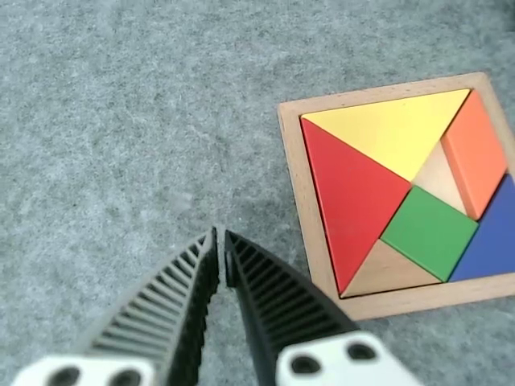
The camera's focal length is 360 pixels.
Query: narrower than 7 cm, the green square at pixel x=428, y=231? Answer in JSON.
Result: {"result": true}
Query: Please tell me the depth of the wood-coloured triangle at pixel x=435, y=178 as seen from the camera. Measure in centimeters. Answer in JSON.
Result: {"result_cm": 18.6}
